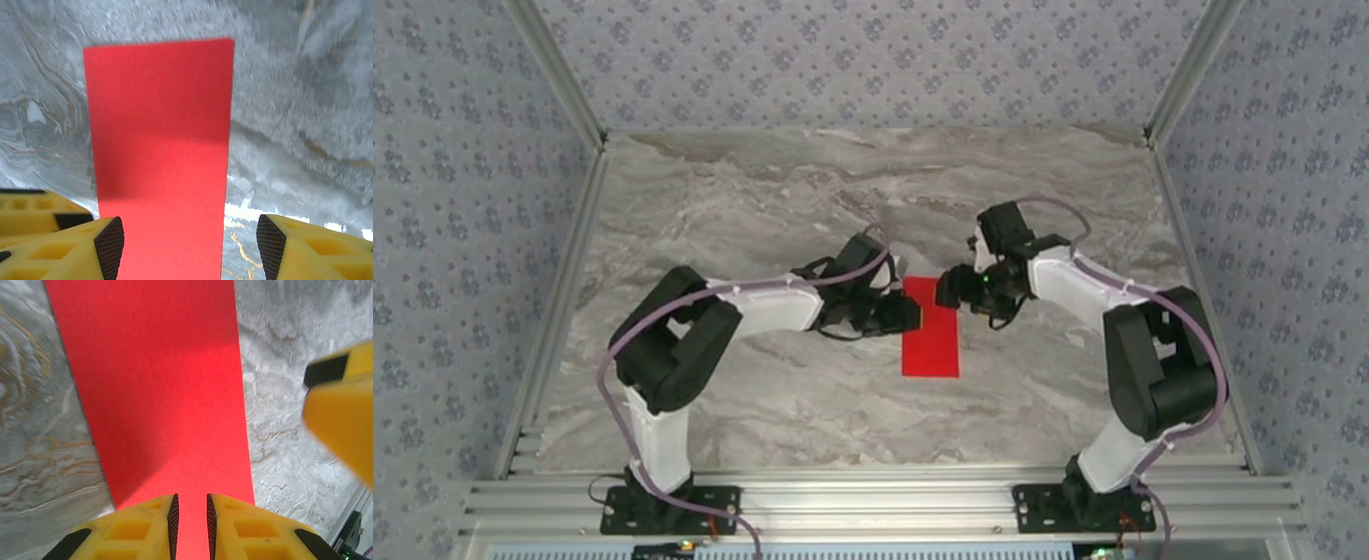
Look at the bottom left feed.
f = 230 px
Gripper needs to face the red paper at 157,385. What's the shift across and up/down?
Left by 1.6 centimetres and up by 4.1 centimetres
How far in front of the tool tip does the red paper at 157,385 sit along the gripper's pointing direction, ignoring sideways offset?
Roughly 3.2 centimetres
